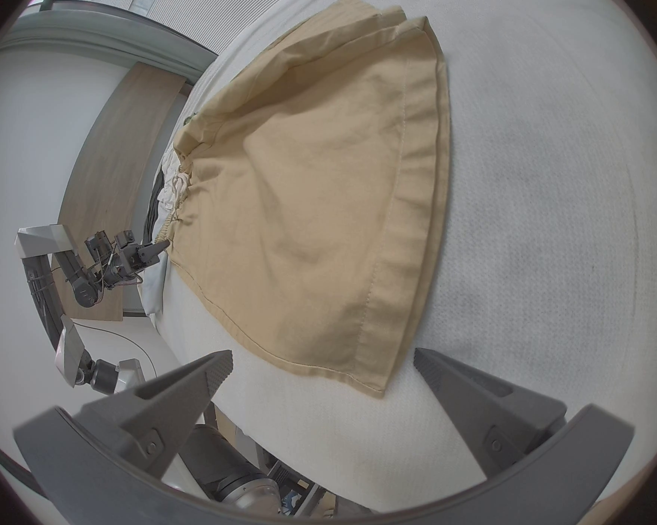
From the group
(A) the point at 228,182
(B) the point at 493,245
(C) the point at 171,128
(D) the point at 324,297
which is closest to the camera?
(B) the point at 493,245

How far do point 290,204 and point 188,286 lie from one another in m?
0.24

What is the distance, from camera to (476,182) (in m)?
0.07

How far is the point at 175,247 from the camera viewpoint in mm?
310

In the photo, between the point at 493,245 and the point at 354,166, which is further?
the point at 354,166

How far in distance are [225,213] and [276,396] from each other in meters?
0.19

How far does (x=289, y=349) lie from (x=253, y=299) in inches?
2.14

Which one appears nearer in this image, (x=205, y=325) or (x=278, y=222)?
(x=278, y=222)

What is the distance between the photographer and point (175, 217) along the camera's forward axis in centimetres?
30.8

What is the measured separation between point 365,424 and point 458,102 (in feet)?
0.59

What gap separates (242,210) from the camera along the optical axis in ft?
0.59

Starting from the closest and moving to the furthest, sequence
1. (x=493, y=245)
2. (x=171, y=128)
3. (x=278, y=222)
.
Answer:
(x=493, y=245)
(x=278, y=222)
(x=171, y=128)

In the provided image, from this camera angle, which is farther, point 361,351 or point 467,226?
point 361,351

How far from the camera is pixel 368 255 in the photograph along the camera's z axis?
97 mm

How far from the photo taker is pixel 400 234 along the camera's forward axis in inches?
3.45

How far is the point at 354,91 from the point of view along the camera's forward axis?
10.9 centimetres

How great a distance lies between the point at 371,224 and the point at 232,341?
16.5 cm

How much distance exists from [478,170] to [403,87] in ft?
0.23

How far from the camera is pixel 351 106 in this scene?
11.0 cm

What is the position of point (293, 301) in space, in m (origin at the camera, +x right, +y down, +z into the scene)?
(-0.023, 0.025, 0.124)

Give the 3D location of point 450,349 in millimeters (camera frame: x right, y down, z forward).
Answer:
(52, 37, 71)

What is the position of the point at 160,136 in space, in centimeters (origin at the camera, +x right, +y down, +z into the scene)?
(-93.4, -70.0, 73.2)

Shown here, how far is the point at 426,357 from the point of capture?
0.07 m
